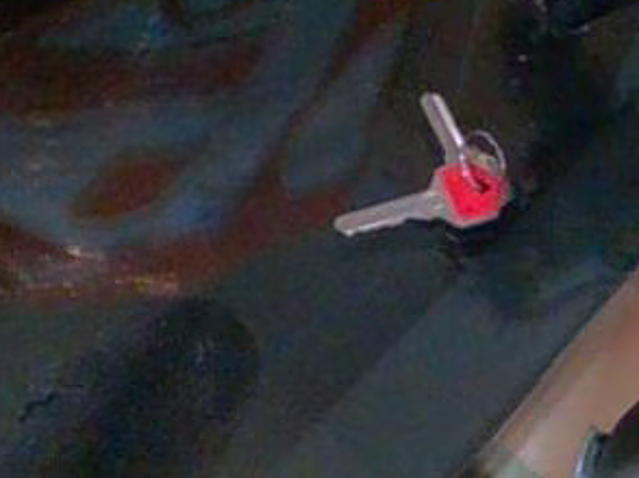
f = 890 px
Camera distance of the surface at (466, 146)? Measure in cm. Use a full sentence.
The surface at (466, 146) is at a depth of 26.1 cm.
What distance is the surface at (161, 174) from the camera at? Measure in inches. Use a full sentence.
The depth of the surface at (161, 174) is 10.3 in.
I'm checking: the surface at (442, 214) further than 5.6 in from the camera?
Yep.
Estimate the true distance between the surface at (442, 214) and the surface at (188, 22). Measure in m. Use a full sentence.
Taking depth into account, the surface at (442, 214) and the surface at (188, 22) are 0.103 m apart.
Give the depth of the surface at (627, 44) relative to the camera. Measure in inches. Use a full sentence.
The camera sees the surface at (627, 44) at a depth of 11.1 in.
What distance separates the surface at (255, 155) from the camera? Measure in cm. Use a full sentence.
The camera sees the surface at (255, 155) at a depth of 26.5 cm.
